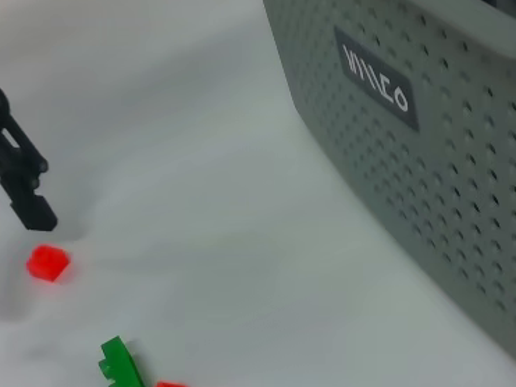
Prompt: The separate tiny red block: how wide?
a. 1.9 centimetres
b. 3.2 centimetres
Response: a.

Prompt: From where this photo was taken, how far away is the separate tiny red block?
a. 64.6 centimetres
b. 42.4 centimetres
Response: b.

